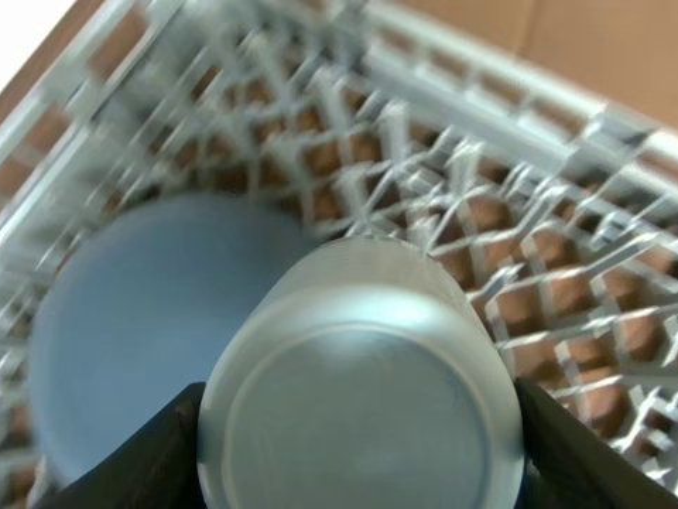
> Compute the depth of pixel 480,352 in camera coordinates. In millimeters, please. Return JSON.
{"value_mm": 76}
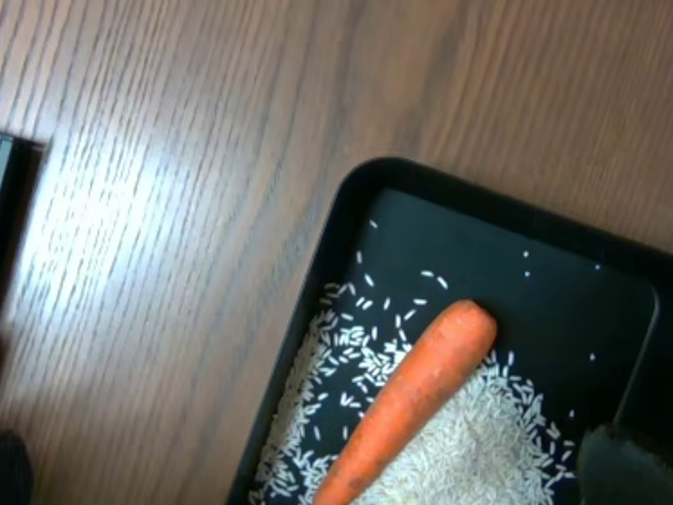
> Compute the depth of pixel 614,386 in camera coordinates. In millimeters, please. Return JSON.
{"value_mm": 308}
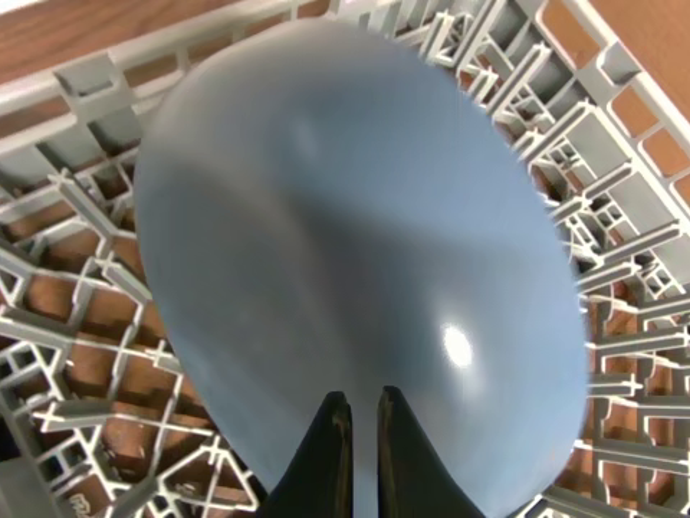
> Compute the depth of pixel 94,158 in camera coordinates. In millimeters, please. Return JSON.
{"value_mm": 327}
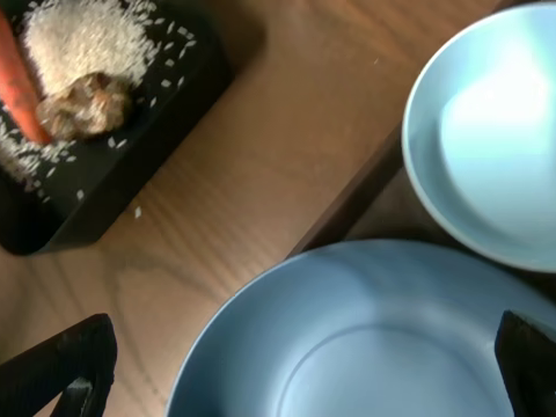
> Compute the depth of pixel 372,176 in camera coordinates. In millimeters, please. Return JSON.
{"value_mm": 216}
